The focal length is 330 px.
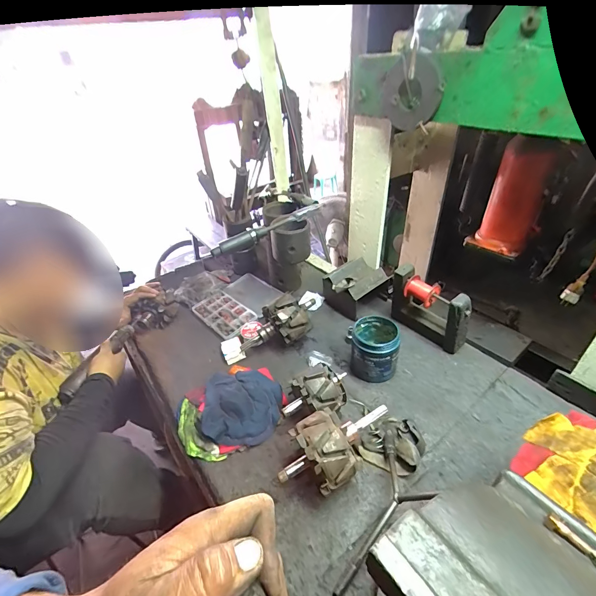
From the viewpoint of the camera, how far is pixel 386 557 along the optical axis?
0.215 m

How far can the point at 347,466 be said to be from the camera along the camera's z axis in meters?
0.464

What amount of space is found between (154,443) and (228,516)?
1438 millimetres

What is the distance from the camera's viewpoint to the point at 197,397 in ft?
2.099

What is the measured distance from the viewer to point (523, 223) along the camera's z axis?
2.586 feet

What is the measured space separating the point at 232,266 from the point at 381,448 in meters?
0.690

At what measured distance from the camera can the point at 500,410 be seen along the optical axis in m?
0.605

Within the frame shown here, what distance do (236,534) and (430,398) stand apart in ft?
1.731

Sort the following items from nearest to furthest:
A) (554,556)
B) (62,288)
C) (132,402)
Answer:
(554,556) < (62,288) < (132,402)

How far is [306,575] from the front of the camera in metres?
0.425

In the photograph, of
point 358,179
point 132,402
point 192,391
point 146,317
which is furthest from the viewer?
point 132,402

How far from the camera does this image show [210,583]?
0.166 meters

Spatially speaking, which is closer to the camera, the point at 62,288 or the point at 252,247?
the point at 62,288

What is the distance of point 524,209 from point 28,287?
3.556 ft

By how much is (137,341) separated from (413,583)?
80.2cm

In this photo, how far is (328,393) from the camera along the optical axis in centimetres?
56.1

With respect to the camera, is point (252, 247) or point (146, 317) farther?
point (252, 247)

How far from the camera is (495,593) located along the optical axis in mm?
203

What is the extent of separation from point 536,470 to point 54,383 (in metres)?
0.791

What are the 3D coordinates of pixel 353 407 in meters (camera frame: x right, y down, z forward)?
(0.106, 0.208, 0.627)

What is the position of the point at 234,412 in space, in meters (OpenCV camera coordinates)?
(-0.118, 0.212, 0.609)

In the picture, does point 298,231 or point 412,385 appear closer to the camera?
point 412,385

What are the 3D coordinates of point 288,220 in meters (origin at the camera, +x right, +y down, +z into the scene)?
(-0.020, -0.172, 0.736)
